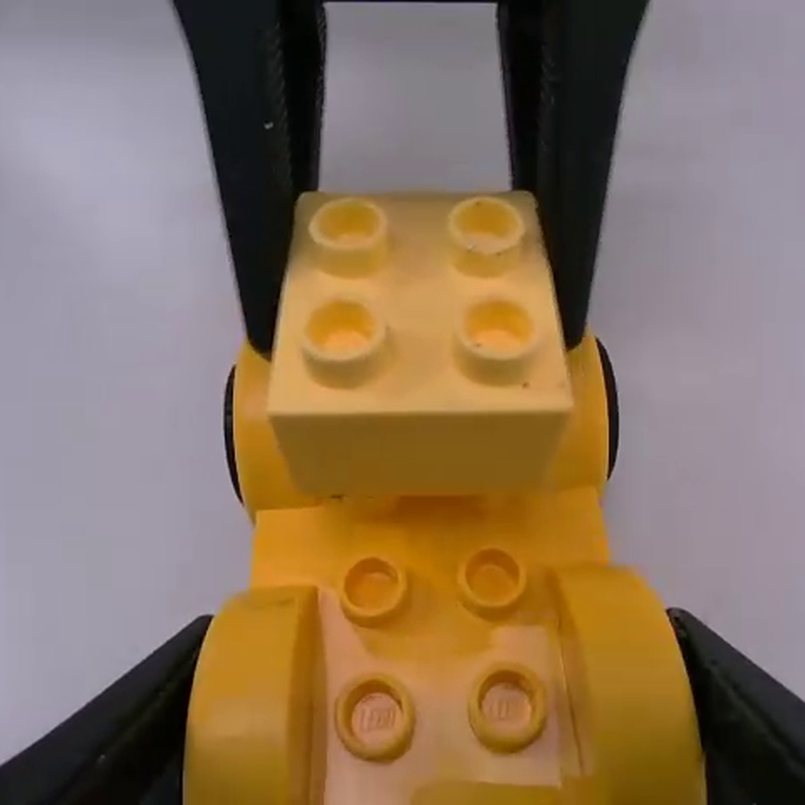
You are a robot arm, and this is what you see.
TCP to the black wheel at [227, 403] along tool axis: 19 mm
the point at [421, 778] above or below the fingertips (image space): Below
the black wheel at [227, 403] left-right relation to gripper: Left
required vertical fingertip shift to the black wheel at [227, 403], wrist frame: Up by 31 mm
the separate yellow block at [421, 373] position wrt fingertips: Left by 2 mm; up by 46 mm; back by 5 mm
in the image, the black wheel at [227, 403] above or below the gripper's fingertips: Above
